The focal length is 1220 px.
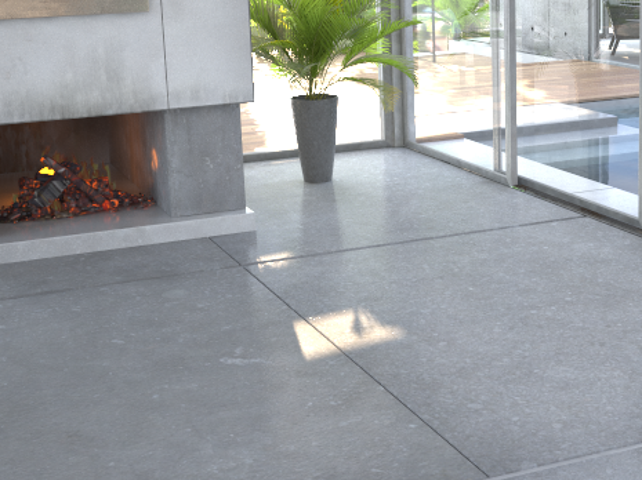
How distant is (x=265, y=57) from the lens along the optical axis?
862cm

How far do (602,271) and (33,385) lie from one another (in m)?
2.85

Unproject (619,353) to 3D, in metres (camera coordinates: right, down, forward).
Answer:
(1.23, 0.47, 5.01)

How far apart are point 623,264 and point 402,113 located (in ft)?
12.5

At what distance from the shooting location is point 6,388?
16.5ft

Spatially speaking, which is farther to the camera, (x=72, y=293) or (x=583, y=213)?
(x=583, y=213)

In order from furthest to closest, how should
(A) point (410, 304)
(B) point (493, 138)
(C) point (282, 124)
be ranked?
(C) point (282, 124), (B) point (493, 138), (A) point (410, 304)

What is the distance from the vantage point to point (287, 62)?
8.18 m

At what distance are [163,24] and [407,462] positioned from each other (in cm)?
357

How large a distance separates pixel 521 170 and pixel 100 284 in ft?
10.3

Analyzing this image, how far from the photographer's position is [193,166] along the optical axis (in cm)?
725

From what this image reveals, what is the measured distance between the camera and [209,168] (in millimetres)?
7290

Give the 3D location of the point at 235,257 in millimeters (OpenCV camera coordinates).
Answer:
(-465, 92, 6772)

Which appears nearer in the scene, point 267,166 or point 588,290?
point 588,290

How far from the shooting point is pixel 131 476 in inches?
164

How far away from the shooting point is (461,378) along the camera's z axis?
4.84m

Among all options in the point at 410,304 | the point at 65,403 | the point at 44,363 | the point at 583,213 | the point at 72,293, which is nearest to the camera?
the point at 65,403

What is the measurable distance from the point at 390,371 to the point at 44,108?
9.27 feet

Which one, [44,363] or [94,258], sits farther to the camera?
[94,258]

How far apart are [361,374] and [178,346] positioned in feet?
2.93

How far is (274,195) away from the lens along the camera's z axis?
826 centimetres

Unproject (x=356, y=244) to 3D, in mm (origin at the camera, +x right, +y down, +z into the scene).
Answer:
(204, 26, 6903)

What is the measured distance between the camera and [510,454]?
13.6 ft
